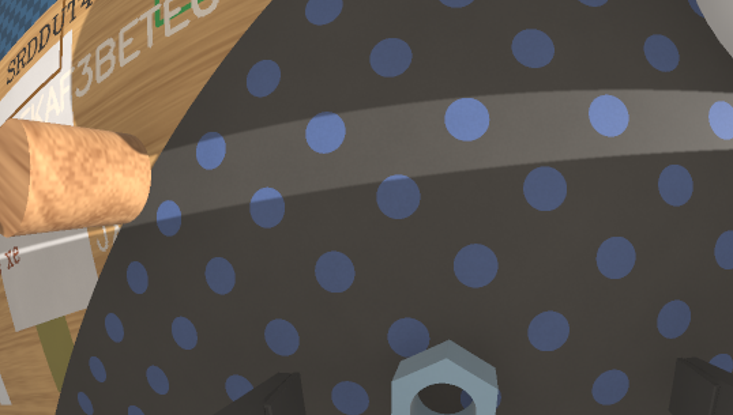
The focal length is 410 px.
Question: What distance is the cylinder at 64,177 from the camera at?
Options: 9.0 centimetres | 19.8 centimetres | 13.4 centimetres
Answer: 9.0 centimetres

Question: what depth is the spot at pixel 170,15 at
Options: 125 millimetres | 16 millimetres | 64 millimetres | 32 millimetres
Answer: 125 millimetres

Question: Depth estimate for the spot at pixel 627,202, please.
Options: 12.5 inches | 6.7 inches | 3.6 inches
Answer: 3.6 inches

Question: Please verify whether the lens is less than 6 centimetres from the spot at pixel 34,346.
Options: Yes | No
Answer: No

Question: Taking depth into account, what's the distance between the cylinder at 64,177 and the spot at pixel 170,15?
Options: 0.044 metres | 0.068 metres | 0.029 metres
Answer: 0.068 metres

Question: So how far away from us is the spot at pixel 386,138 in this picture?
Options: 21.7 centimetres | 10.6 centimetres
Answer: 10.6 centimetres

